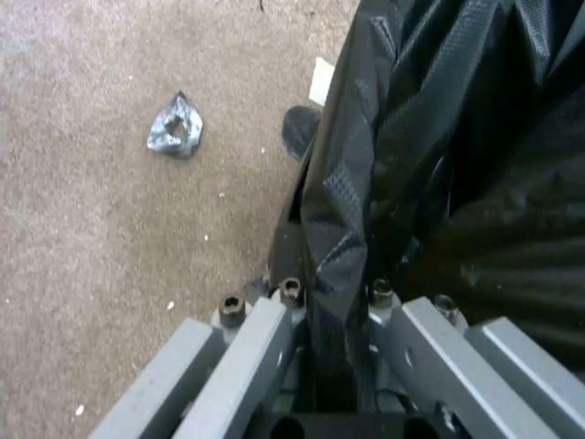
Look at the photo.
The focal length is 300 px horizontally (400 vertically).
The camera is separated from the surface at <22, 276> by 290 millimetres.
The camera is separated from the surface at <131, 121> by 339 millimetres.
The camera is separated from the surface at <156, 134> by 340 millimetres.
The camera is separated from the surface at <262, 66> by 389 millimetres.
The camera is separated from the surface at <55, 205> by 307 millimetres.
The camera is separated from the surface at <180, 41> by 365 millimetres.
